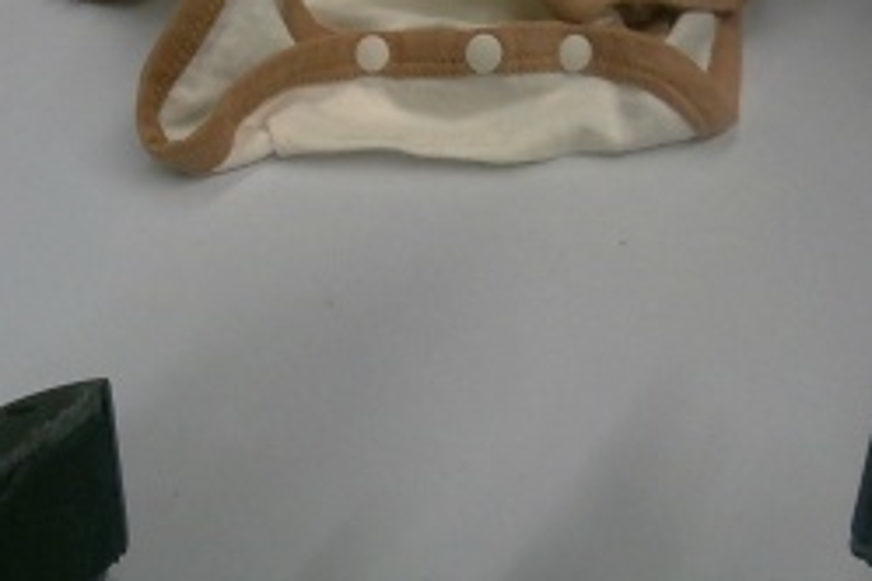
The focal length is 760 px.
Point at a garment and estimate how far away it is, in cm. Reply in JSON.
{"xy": [478, 50], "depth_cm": 19.1}
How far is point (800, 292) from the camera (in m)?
0.186
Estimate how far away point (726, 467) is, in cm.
15.7
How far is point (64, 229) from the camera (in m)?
0.168
